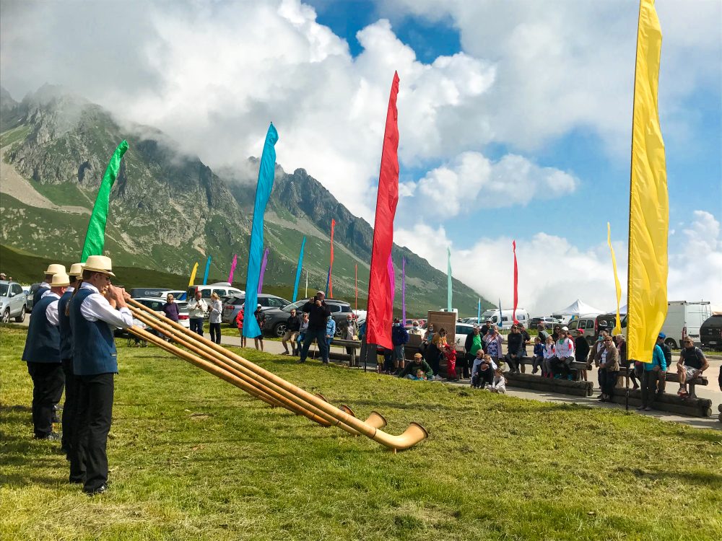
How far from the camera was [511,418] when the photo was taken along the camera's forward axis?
31.2 feet

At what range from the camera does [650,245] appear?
10141 millimetres

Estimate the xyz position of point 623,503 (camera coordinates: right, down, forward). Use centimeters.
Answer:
(237, 211, 531)

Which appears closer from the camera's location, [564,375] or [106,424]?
[106,424]

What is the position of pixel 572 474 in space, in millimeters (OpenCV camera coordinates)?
(2243, 2159, 6211)

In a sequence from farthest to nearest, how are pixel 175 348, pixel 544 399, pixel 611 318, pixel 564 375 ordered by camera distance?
pixel 611 318, pixel 564 375, pixel 544 399, pixel 175 348

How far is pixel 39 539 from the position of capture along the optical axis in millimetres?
4094

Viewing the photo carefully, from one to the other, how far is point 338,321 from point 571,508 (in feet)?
82.8

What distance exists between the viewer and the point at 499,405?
10.7 meters

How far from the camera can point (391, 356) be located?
17312 mm

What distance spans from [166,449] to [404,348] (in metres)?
13.6

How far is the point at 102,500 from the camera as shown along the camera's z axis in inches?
196

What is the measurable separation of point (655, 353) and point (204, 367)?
30.8ft

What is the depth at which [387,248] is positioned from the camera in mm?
14953

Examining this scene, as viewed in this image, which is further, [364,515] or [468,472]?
[468,472]

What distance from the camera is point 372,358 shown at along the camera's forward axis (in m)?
18.7

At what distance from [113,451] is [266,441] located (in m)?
1.73

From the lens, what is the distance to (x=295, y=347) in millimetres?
23203

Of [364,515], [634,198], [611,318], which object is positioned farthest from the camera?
[611,318]

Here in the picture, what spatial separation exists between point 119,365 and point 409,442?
986cm

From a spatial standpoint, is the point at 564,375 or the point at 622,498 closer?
the point at 622,498

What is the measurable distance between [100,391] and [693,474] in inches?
243

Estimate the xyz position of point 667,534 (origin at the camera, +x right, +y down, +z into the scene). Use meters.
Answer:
(2.37, 2.04, 4.54)
